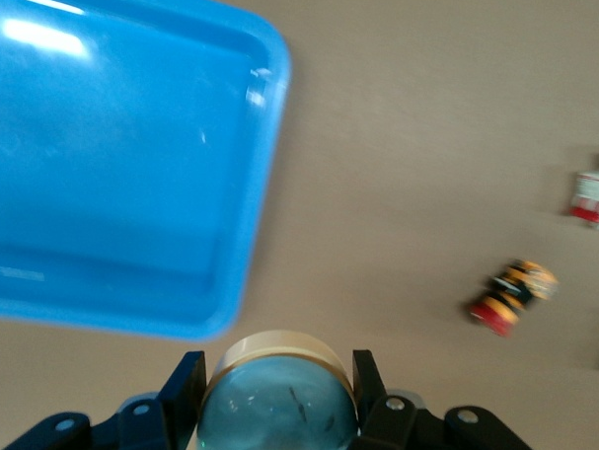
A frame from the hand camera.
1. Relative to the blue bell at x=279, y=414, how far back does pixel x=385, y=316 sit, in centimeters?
26.2
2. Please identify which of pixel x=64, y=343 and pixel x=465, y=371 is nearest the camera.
pixel x=64, y=343
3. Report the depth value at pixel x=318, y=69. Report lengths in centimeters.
31.2
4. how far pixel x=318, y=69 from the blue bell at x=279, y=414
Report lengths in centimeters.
26.8
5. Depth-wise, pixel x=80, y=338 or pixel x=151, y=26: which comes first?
pixel x=151, y=26
